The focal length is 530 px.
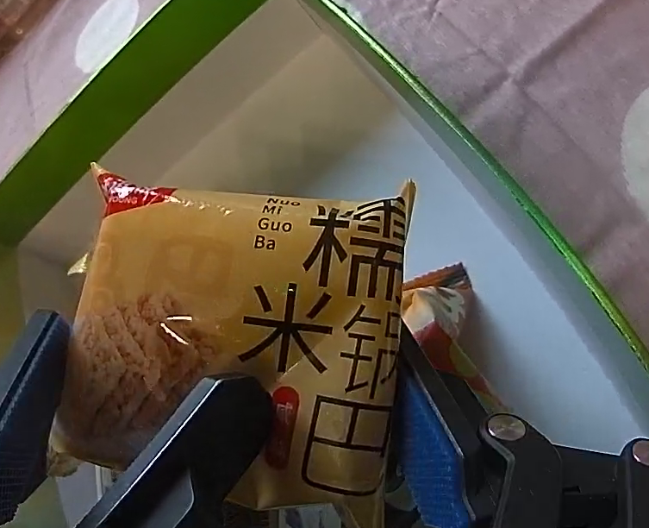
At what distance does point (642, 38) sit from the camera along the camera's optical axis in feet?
0.561

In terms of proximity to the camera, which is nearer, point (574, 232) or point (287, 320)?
point (287, 320)

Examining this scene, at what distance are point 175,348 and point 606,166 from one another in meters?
0.154

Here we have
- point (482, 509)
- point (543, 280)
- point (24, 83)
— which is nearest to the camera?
point (482, 509)

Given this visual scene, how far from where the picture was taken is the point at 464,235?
183 millimetres

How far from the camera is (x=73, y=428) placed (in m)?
0.100

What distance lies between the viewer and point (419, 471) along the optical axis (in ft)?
0.303

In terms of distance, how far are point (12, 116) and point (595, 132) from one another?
0.409 meters

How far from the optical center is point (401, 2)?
22.4 centimetres

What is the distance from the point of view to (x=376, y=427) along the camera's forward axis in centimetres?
9.9

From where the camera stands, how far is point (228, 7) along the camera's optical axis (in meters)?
0.202

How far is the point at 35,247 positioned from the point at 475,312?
0.718ft

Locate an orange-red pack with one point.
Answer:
[436,309]

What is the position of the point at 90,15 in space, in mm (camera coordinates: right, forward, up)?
(-177, 349, 190)

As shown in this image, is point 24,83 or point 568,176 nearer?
point 568,176

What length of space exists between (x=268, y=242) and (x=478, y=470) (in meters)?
0.056

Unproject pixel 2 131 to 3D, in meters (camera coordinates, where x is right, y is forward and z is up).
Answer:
(-0.262, 0.368, 0.104)

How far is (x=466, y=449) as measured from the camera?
80 millimetres
